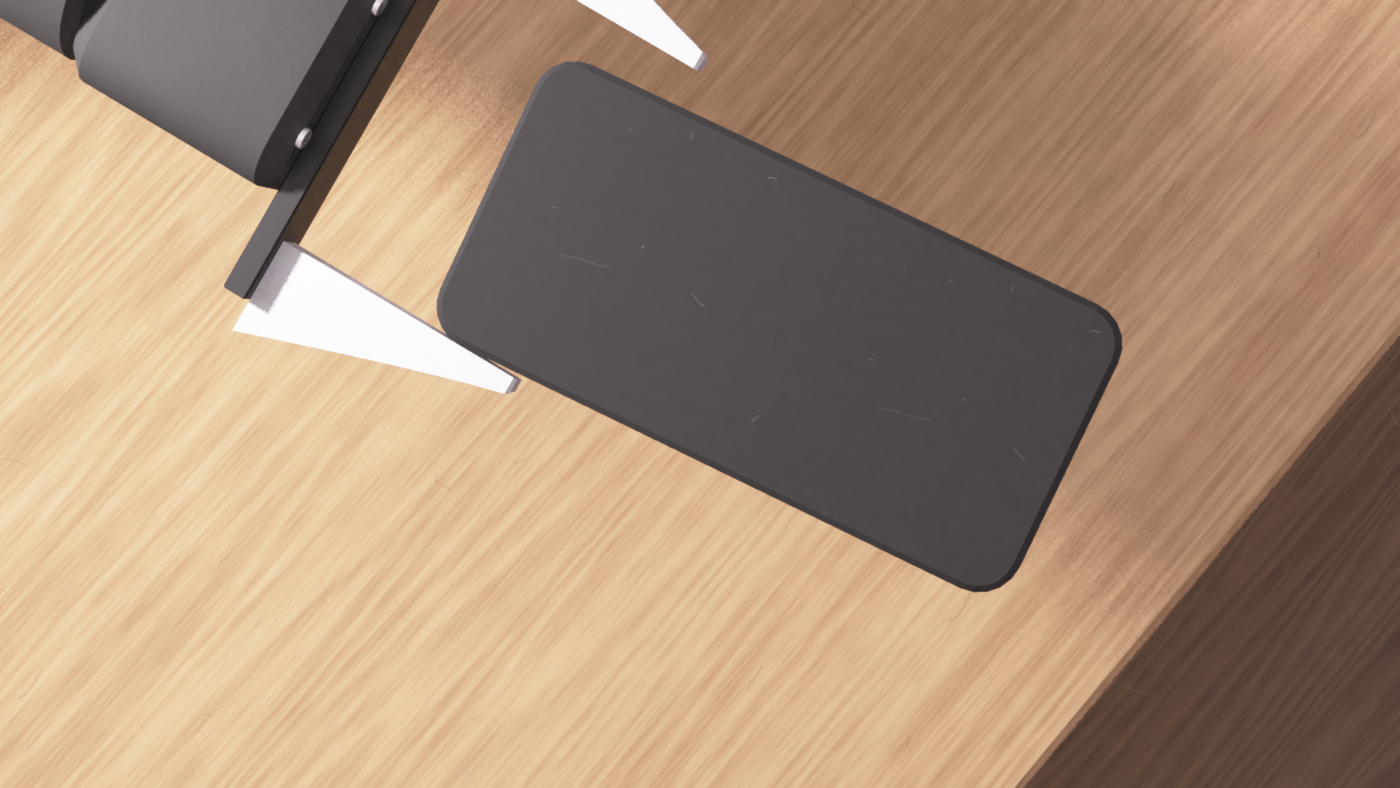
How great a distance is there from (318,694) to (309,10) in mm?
361

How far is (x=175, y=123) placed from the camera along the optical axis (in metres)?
0.819

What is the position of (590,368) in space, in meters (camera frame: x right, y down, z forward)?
(-0.024, -0.006, 0.820)

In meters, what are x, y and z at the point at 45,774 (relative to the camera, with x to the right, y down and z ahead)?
(-0.199, 0.116, 1.119)

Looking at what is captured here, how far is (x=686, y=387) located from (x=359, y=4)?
11.1 cm

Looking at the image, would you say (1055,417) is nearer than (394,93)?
Yes

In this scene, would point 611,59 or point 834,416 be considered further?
point 611,59

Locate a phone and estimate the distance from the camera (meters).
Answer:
(779, 326), 0.814 meters

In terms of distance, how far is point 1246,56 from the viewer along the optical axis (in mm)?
1167

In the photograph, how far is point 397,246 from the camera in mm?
1155

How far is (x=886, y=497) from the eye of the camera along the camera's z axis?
0.811 m

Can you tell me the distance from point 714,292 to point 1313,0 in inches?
16.41

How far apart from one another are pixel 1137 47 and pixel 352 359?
0.267 metres

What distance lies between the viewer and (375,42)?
0.820m

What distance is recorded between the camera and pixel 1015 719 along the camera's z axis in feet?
3.676

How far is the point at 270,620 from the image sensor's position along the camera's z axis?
44.45 inches

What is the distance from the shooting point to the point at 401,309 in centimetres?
82.9
